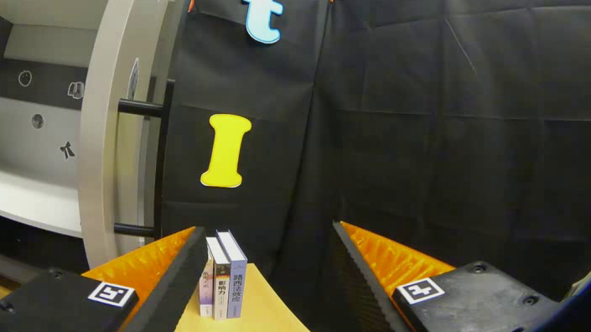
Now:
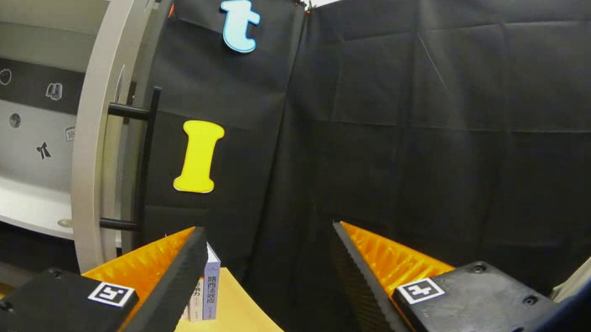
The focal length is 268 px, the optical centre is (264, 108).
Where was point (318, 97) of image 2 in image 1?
[346, 87]
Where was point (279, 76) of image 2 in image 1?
[306, 67]
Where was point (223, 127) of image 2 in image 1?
[250, 119]
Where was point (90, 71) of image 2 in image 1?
[93, 66]
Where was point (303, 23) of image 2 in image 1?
[327, 11]
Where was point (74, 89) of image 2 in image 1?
hidden
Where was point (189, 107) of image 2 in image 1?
[215, 101]
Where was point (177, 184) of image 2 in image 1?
[204, 179]
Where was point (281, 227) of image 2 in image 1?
[310, 221]
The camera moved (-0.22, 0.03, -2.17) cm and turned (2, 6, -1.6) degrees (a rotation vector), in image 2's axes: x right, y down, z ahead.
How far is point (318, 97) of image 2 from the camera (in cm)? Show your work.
In image 1: (346, 87)
Lens distortion: small
Without the rotation = (346, 87) rotated by (-2, -6, 1.6) degrees = (316, 99)
Parallax in x = 316 - 318 = -2 px, too small to triangulate
Estimated depth ~ 114.4 cm
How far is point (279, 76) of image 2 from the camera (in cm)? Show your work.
In image 1: (306, 67)
Lens distortion: too large to triangulate
Estimated depth ~ 128.5 cm
